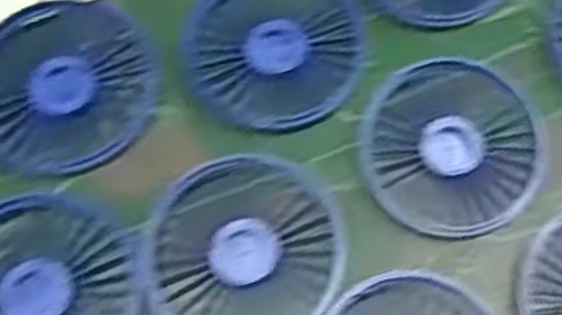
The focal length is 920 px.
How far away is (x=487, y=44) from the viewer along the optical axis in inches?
18.95

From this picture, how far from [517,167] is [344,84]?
9.5cm

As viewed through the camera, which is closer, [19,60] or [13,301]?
[13,301]

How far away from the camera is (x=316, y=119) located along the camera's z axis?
1.488 ft

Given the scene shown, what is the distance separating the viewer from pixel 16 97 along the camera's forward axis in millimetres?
458

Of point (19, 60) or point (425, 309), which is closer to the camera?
point (425, 309)

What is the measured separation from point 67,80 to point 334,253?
0.157m

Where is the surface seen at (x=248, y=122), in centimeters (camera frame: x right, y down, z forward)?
(-1.5, -1.7, 44.8)

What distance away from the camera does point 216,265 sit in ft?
1.389

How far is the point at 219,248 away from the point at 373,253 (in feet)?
0.243

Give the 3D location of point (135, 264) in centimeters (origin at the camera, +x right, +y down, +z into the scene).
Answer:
(-6.5, 4.8, 43.0)

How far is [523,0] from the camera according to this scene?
489mm

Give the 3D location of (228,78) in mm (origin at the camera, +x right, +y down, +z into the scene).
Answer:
(-25, -39, 459)

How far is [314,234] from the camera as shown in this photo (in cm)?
42.9

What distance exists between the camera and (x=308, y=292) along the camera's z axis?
1.385 ft

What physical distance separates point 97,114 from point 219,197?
7.8 centimetres

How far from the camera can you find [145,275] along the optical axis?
0.423m

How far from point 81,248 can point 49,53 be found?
0.102 m

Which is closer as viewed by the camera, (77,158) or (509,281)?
(509,281)

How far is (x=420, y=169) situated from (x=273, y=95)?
81mm

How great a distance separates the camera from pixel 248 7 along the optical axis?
47.2cm
